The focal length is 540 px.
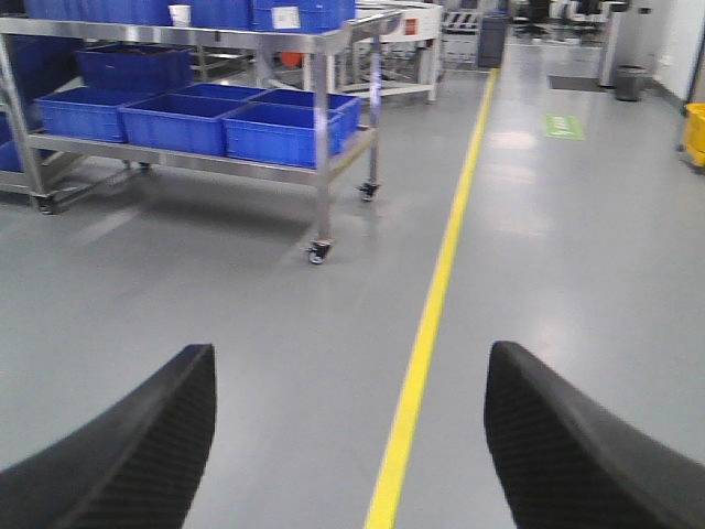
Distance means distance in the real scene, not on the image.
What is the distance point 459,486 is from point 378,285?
93.5 cm

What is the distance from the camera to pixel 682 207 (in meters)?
2.953

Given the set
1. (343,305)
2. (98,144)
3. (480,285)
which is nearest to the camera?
(343,305)

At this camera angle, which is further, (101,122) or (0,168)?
(0,168)

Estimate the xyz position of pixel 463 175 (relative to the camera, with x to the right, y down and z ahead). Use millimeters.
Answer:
(668, -435, 3281)

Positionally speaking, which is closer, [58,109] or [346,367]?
[346,367]

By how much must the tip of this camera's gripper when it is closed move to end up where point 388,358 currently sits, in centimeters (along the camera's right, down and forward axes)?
(11.6, 32.8, 163.4)

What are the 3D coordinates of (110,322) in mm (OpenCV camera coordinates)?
(-835, 258, 1895)

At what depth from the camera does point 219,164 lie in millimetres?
2229

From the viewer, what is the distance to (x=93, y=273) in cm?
218.1

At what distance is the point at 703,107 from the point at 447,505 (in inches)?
138.21

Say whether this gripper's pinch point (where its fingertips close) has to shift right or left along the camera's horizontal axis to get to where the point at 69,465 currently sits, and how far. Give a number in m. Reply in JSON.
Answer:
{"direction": "left", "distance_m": 0.037}

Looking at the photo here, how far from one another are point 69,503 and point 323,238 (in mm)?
2198

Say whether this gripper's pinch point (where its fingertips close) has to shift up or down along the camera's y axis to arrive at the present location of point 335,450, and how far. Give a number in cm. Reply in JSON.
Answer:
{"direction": "down", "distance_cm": 49.6}

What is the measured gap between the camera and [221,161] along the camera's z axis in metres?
2.226

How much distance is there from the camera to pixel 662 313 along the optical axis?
80.07 inches

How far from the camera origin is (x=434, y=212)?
279.7 centimetres

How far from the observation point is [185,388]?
9.7 centimetres

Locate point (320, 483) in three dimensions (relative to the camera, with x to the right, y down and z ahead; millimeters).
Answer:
(-78, 571, 1328)

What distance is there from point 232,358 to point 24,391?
58.9 centimetres

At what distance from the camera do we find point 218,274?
2.197 m

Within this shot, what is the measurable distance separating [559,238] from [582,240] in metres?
0.102

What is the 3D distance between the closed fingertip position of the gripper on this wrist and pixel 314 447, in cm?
139.8

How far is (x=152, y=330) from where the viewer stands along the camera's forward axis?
1863mm

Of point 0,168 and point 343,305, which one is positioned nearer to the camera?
point 343,305

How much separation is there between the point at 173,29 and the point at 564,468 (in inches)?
87.93

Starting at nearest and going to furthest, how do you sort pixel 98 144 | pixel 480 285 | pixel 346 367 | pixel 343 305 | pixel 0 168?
1. pixel 346 367
2. pixel 343 305
3. pixel 480 285
4. pixel 98 144
5. pixel 0 168
